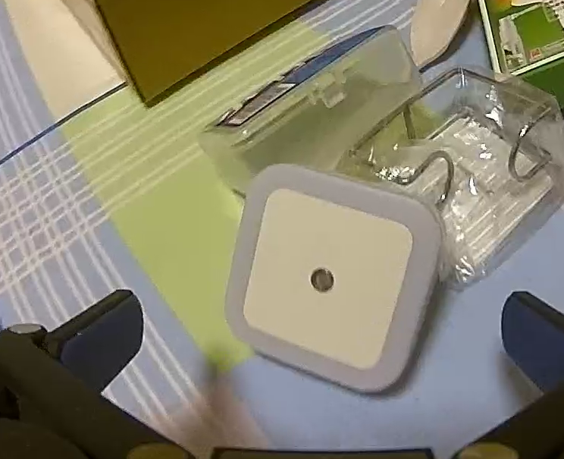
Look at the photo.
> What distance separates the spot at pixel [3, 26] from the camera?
34.8 cm
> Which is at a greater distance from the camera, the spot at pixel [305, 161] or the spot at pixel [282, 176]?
the spot at pixel [305, 161]
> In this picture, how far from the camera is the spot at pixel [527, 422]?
6.8 cm
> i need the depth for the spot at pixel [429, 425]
18.3 cm
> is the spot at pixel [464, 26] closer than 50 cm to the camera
yep
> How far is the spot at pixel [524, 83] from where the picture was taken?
20.7 cm
